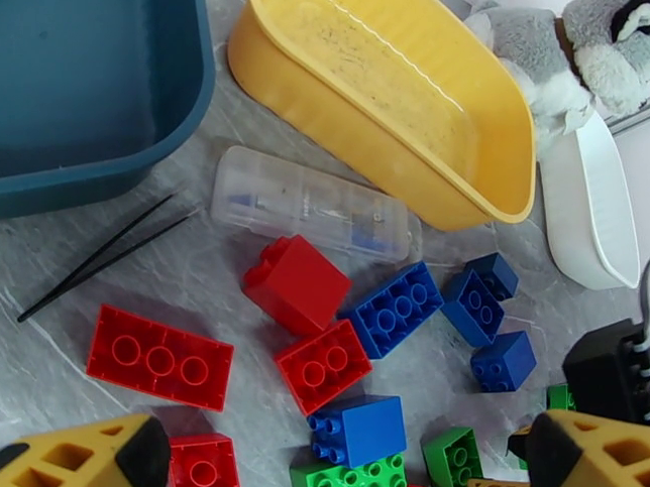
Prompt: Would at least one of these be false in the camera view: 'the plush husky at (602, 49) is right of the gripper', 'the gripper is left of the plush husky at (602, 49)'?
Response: no

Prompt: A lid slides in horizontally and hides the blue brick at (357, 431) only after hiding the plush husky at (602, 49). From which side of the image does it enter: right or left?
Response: right

